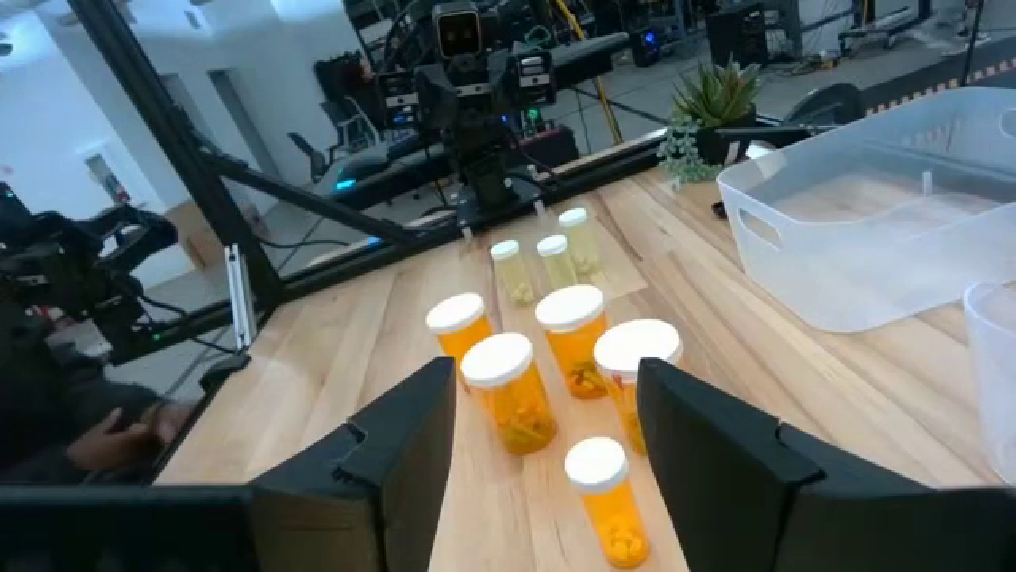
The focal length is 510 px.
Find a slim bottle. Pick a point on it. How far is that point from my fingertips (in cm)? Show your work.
Where the fingertips would meet: pixel (557, 377), depth ≈ 10.9 cm
Slim bottle: pixel (604, 493), depth ≈ 21.8 cm
Forward = object depth - fingertip depth = 21.8 - 10.9 = 10.9 cm
Right of the fingertips ≈ 3.1 cm
Down from the fingertips ≈ 6.8 cm
Straight-line distance = sqrt(forward^2 + right^2 + down^2) = sqrt(10.9^2 + 3.1^2 + 6.8^2) = 13.2 cm
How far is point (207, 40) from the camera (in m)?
3.965
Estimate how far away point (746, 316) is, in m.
0.365
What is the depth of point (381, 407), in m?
0.079
